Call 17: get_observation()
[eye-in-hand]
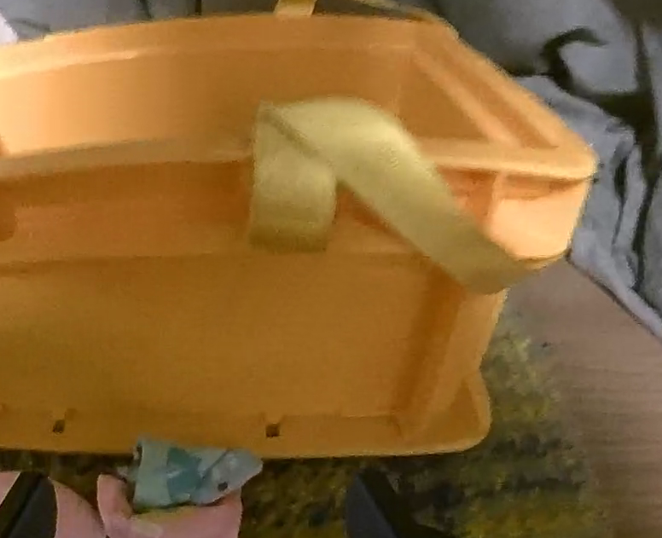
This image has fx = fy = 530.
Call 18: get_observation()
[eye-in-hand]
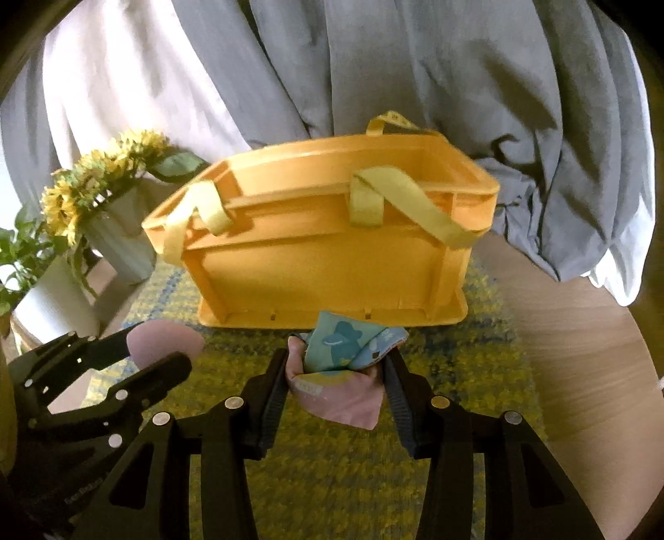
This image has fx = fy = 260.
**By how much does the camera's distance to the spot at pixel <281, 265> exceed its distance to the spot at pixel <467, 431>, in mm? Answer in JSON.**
{"value_mm": 149}

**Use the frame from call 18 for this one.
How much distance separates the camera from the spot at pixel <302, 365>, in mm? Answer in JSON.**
{"value_mm": 106}

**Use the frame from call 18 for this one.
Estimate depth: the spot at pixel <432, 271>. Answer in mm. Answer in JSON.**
{"value_mm": 200}

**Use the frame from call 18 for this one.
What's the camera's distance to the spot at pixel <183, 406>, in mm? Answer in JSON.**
{"value_mm": 195}

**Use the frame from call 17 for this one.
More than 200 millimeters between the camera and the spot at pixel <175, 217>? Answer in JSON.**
{"value": false}

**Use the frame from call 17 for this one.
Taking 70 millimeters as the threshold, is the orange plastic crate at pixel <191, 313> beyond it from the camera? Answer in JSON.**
{"value": true}

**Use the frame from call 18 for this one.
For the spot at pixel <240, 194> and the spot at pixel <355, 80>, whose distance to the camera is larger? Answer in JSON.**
{"value": "spot at pixel <240, 194>"}

